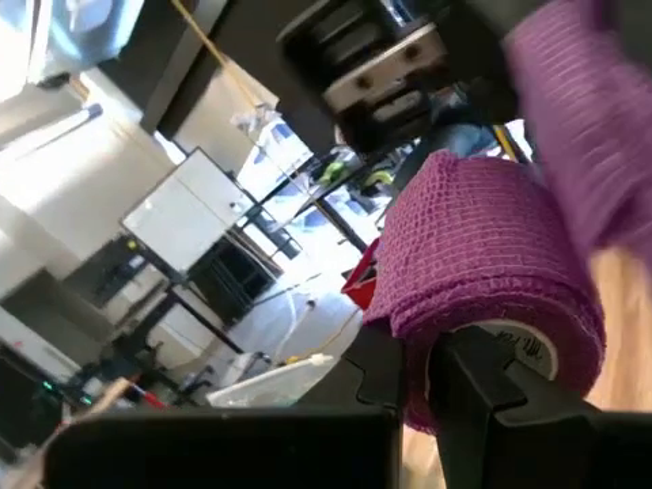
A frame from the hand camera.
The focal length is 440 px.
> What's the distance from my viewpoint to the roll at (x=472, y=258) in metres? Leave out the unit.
0.09
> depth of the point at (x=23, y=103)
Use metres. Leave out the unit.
3.57
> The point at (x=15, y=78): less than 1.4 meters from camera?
No
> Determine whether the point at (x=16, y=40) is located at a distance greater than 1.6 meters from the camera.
Yes
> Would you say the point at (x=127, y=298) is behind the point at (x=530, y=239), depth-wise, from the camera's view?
Yes
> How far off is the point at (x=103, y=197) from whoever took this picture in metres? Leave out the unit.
3.85
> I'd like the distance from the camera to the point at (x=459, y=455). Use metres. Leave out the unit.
0.07
